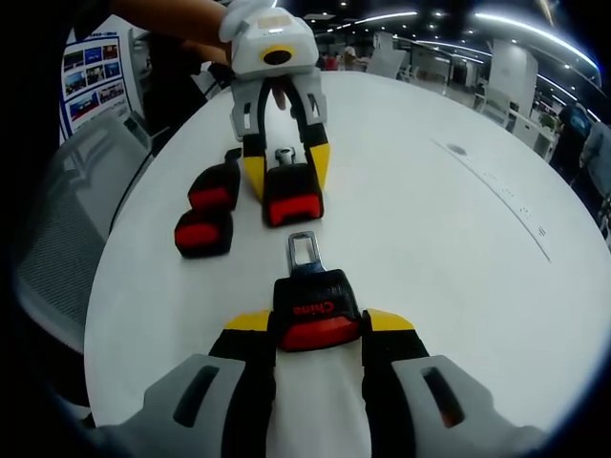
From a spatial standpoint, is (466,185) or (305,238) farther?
(466,185)

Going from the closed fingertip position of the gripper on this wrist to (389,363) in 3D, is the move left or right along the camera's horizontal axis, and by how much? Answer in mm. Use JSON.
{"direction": "right", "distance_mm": 26}

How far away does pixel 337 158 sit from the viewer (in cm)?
26.5

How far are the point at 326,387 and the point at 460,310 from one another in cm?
11.4

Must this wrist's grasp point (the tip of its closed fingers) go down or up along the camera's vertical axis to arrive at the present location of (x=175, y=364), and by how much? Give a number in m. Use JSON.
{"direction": "down", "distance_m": 0.039}

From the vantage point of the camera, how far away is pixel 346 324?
0.101 m

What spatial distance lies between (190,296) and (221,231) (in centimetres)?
6.2

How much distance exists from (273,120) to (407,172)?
11.87 inches

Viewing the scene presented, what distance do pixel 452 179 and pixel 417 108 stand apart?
344 mm

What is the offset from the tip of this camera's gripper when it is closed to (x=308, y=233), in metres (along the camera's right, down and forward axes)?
(-0.005, -0.056, 0.043)

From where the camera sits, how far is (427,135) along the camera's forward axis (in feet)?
1.035

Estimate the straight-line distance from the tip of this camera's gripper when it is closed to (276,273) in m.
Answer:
0.047

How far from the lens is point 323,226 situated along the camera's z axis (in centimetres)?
18.2

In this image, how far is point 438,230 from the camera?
0.171 m

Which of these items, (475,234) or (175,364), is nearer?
(175,364)

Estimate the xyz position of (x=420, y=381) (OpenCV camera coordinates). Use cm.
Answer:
(3.7, 5.2, 4.5)

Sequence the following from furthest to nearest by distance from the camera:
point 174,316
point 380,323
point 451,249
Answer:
point 451,249 → point 174,316 → point 380,323

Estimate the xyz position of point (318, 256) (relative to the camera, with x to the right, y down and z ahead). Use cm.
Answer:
(0.6, 2.3, 15.6)

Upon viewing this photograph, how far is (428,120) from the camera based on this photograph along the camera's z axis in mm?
366

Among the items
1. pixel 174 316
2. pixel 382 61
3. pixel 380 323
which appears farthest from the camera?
pixel 382 61

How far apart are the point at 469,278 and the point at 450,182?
14.9cm

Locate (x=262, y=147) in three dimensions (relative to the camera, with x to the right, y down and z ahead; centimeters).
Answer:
(-4.7, -7.6, 18.0)

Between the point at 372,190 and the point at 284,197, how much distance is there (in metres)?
0.105

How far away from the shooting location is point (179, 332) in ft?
0.376

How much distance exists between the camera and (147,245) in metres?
0.175

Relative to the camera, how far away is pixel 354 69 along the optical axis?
2.903 meters

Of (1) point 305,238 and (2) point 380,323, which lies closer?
(2) point 380,323
